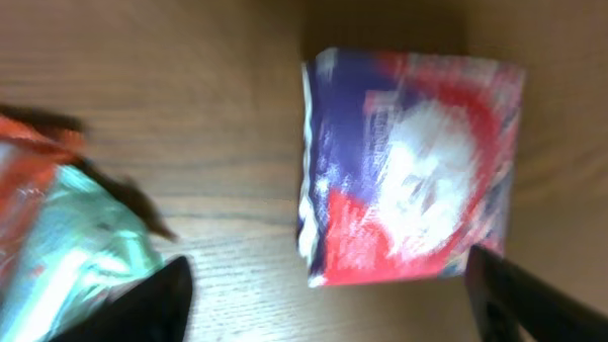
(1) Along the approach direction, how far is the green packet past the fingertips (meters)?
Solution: 0.057 m
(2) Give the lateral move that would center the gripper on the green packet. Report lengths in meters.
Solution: Left 0.118 m
